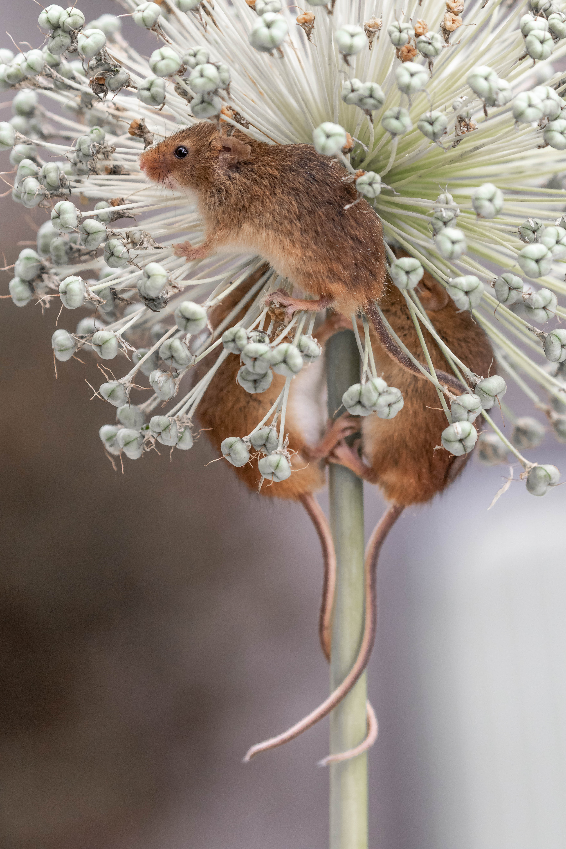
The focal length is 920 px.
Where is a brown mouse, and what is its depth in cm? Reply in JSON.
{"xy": [382, 442], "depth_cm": 18.6}
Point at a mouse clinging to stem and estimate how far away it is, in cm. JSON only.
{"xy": [283, 218], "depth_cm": 16.4}
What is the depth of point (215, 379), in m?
0.196
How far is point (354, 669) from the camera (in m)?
0.181
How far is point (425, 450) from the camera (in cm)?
18.5
